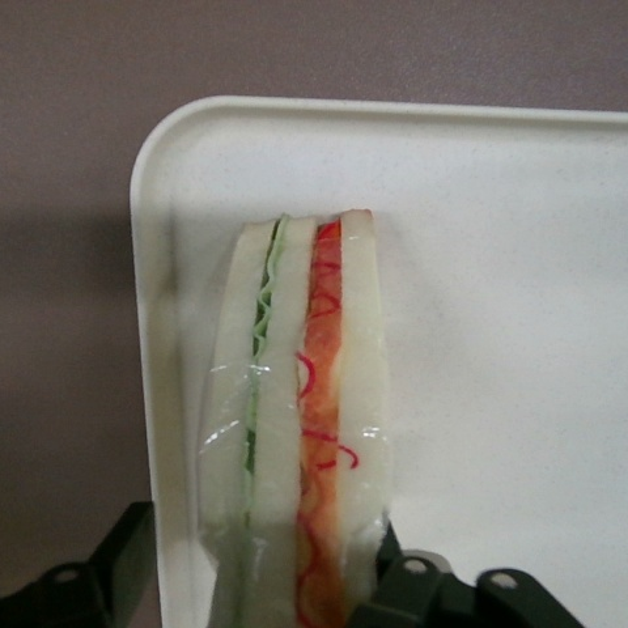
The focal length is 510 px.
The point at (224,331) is 5.4 centimeters above the work surface.
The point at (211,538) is 8.9 centimeters above the work surface.
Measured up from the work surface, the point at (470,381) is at 0.0 centimeters.
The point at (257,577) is 9.8 centimeters above the work surface.
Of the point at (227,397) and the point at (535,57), the point at (227,397) is higher.
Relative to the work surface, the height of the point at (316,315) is 5.4 centimeters.
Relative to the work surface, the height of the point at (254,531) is 9.2 centimeters.
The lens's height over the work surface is 19.3 centimeters.
